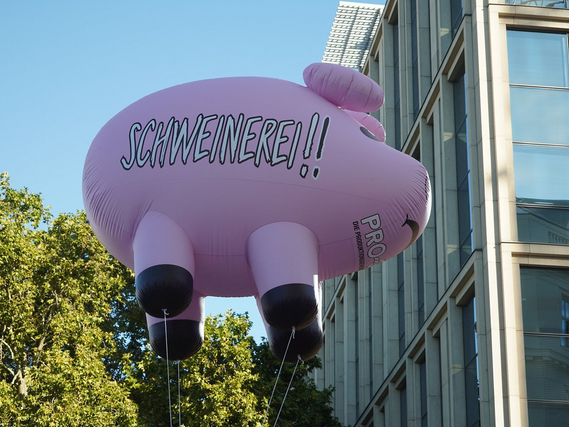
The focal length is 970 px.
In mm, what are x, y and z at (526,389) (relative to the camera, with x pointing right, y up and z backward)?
(5111, -3712, -20588)

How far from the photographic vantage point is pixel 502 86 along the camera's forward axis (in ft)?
76.9

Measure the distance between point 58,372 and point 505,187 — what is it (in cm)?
1233

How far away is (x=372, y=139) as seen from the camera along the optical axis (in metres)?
10.4

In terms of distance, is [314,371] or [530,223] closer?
[530,223]

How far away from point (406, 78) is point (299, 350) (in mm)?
22637

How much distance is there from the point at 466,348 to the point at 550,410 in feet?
11.6

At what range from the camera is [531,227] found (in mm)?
22091

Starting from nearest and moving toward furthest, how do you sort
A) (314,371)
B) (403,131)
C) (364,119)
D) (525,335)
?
(364,119) < (525,335) < (403,131) < (314,371)

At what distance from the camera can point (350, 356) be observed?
40295mm

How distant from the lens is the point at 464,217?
80.7 ft

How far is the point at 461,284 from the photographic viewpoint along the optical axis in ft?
77.0

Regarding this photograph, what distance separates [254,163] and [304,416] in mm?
19024

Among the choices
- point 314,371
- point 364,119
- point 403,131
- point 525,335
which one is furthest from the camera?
point 314,371

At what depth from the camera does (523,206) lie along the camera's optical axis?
2225cm

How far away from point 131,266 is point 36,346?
18525 millimetres

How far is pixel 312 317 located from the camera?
379 inches

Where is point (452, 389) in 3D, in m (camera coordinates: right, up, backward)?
(4.03, -4.22, -23.38)

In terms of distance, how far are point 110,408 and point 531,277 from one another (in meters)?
11.4

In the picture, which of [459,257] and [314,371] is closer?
[459,257]

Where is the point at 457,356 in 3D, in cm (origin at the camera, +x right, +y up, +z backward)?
(421, -348, -2369)

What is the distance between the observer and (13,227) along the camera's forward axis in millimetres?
27774

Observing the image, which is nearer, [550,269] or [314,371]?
[550,269]
